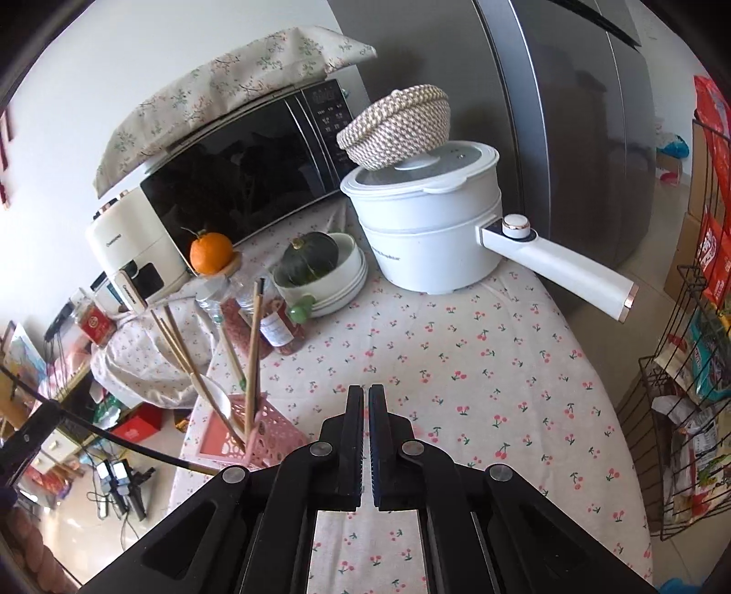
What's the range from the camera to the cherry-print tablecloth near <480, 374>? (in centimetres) about 30.2 centimetres
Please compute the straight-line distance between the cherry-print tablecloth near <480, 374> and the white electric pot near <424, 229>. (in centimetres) about 18.4 centimetres
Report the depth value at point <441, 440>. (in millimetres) about 264 millimetres
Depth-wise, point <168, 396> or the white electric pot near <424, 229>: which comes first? the white electric pot near <424, 229>
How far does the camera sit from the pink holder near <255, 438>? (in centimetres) about 22.2 centimetres
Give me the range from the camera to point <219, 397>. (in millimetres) about 257 millimetres
